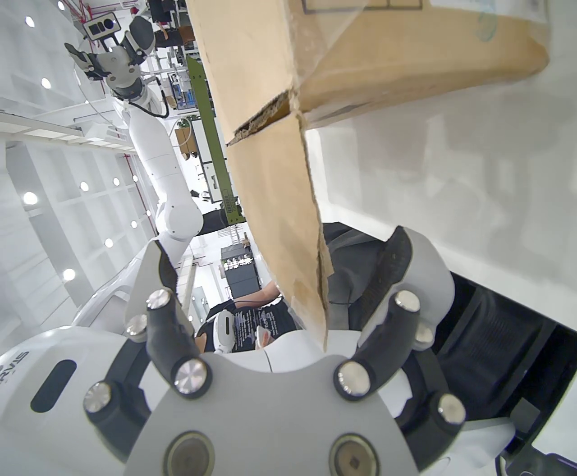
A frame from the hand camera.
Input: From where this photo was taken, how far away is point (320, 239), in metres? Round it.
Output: Maybe 0.09 m.
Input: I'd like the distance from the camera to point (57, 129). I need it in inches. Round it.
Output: Approximately 154 in.
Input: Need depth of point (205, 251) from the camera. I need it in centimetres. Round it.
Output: Maybe 673 cm.
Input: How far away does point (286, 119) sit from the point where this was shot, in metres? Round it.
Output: Its depth is about 0.08 m.
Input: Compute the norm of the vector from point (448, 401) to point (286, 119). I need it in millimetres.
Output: 106 mm
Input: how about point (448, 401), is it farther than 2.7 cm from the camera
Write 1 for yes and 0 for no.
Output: 1
